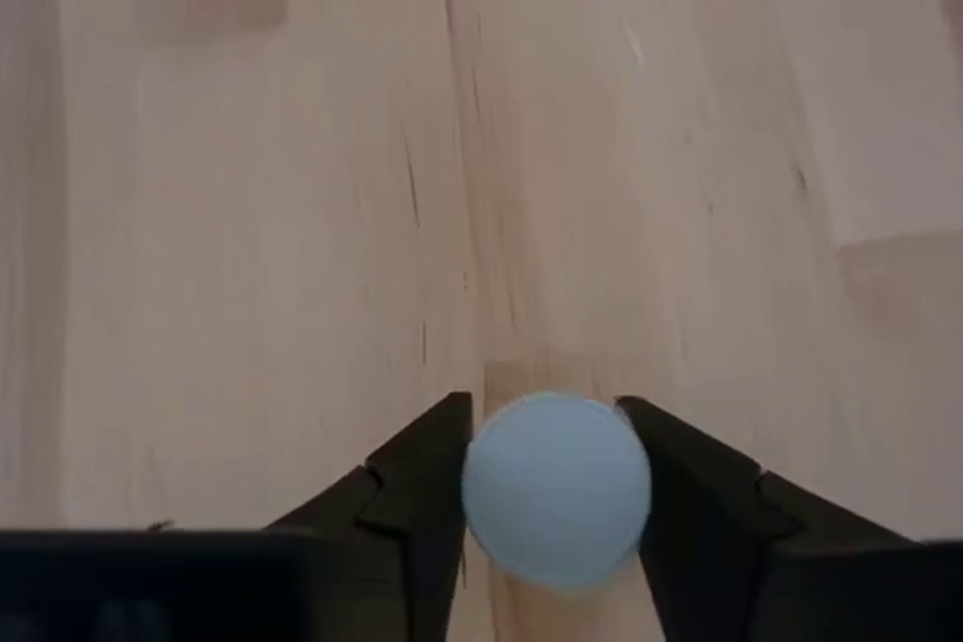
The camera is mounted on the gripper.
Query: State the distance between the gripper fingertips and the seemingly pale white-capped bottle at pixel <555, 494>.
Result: around 26 mm
